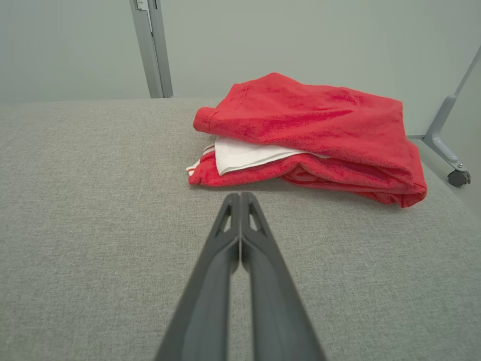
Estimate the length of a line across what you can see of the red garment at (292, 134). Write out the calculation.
Actual size ~ 21.5 cm
Opposite edges: (194, 124), (416, 148)
Apparent size = sqrt((416 - 194)**2 + (148 - 124)**2) = 223 px
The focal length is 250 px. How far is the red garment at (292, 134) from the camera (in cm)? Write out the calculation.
Distance from the camera = focal length * actual size / apparent size = 250 * 21.5 / 223 = 24.1 cm
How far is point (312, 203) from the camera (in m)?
0.231
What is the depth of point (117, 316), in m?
0.161
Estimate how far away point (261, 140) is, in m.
0.228
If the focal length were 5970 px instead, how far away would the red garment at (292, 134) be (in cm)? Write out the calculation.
Distance from the camera = focal length * actual size / apparent size = 5970 * 21.5 / 223 = 575.6 cm
